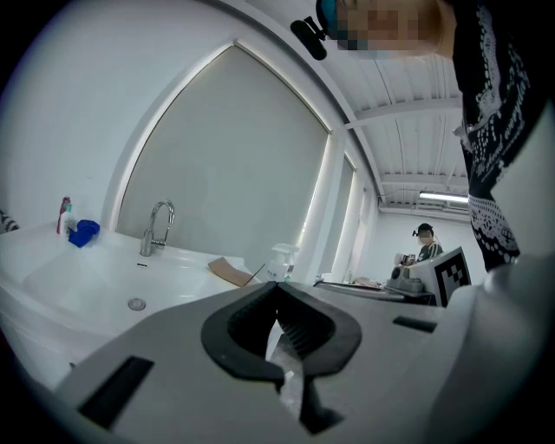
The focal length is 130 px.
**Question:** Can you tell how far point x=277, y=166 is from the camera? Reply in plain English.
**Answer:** Measured from the camera, point x=277, y=166 is 1.124 m away.

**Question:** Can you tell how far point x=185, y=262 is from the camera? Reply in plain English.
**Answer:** Measured from the camera, point x=185, y=262 is 0.528 m away.

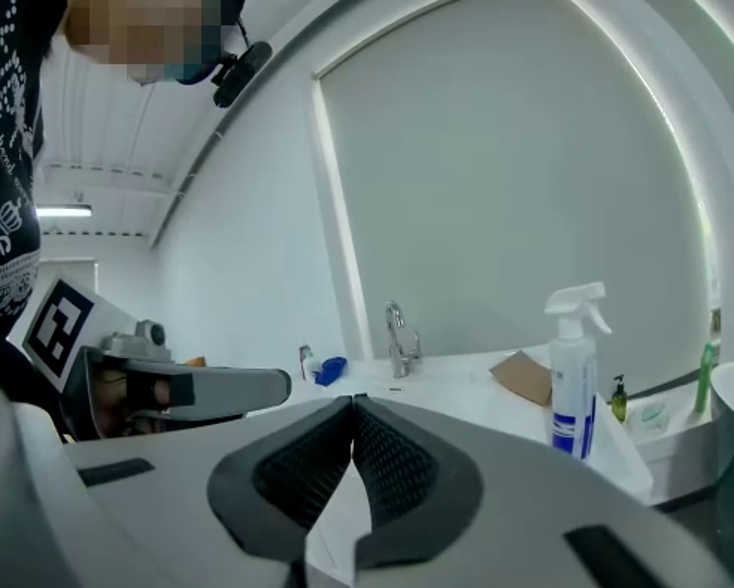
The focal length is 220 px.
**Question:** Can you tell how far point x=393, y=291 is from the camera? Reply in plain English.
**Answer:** Measured from the camera, point x=393, y=291 is 1.009 m away.

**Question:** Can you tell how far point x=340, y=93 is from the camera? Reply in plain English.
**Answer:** Measured from the camera, point x=340, y=93 is 1.063 m away.

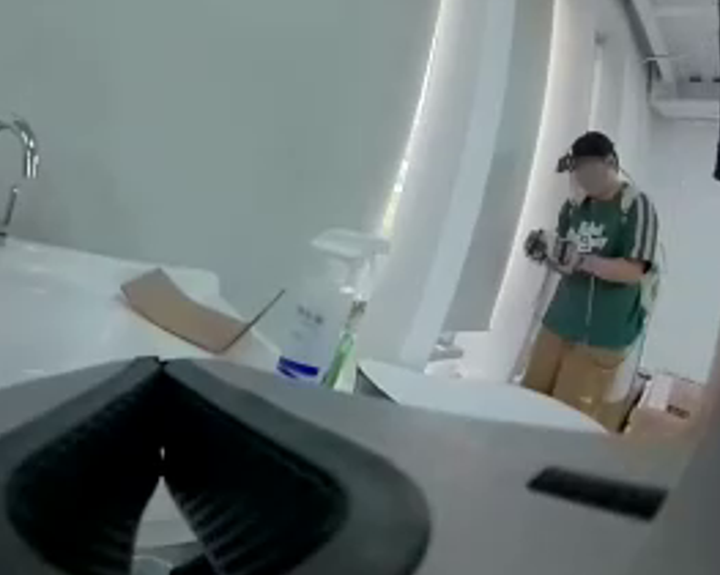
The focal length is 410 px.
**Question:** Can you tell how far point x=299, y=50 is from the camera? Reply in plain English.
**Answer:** Measured from the camera, point x=299, y=50 is 1.030 m away.

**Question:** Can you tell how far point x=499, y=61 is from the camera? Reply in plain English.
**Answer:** Measured from the camera, point x=499, y=61 is 1.474 m away.

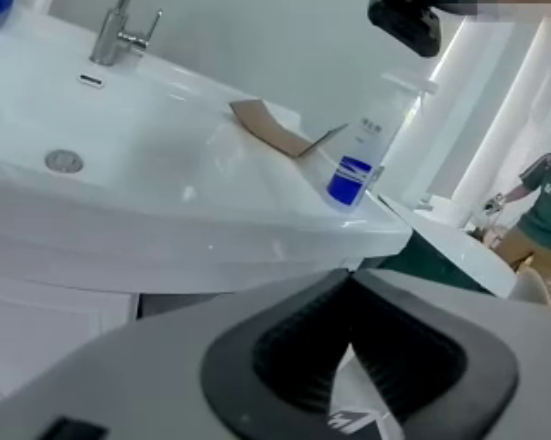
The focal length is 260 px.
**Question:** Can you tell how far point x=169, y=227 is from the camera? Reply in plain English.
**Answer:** Measured from the camera, point x=169, y=227 is 0.246 m away.

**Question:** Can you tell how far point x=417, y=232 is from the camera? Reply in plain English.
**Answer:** Measured from the camera, point x=417, y=232 is 0.782 m away.

